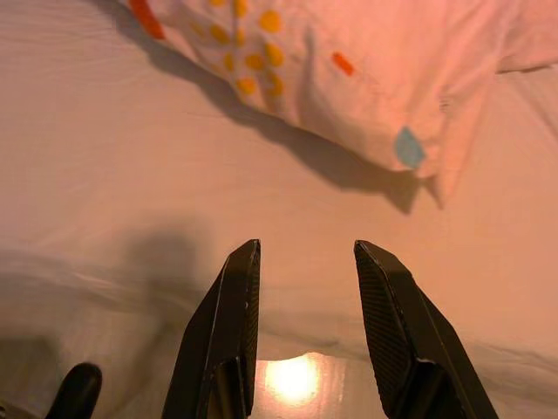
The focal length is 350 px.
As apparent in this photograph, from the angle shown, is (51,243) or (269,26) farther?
(51,243)

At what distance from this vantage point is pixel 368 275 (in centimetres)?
10.1

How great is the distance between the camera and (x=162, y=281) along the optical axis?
1.069 feet

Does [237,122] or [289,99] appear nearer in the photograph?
[289,99]

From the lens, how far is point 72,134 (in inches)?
14.47

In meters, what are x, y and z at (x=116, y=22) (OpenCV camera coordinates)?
(-0.193, -0.217, 0.417)

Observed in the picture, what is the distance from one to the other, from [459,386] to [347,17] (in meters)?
0.239

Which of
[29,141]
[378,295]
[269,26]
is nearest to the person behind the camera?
[378,295]

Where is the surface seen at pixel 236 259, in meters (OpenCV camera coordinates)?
(-0.011, 0.014, 0.095)

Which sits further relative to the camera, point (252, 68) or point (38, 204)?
point (38, 204)

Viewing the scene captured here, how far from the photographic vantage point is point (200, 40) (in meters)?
0.295

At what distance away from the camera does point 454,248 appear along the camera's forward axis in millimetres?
318

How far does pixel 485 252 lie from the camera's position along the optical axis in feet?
1.047

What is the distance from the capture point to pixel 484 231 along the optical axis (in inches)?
12.86

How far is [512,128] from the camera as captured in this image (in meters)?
0.378

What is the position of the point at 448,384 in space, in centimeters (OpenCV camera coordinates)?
(3.2, 3.3, 6.6)

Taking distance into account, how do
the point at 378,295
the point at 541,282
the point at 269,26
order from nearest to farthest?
1. the point at 378,295
2. the point at 269,26
3. the point at 541,282

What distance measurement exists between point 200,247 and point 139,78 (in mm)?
203

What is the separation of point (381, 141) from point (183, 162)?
7.53 inches

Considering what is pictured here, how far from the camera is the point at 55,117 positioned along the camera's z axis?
14.86 inches

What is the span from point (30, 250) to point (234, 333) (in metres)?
0.367

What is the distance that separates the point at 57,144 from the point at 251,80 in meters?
0.225

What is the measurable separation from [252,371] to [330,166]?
266 millimetres
